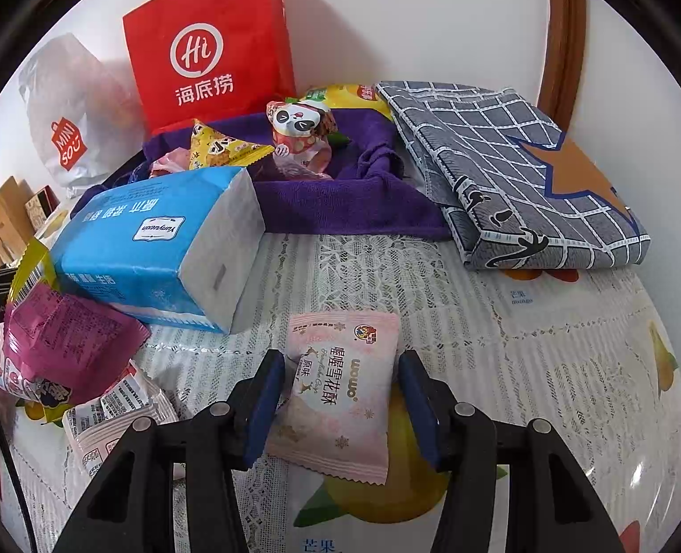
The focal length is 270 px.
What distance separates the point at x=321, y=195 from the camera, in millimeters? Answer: 164mm
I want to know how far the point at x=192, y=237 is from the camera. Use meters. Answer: 0.101m
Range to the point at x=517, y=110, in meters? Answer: 0.269m
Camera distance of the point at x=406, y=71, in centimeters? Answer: 35.1cm
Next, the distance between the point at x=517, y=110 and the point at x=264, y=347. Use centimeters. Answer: 41.6cm
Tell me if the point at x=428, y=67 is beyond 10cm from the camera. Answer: yes
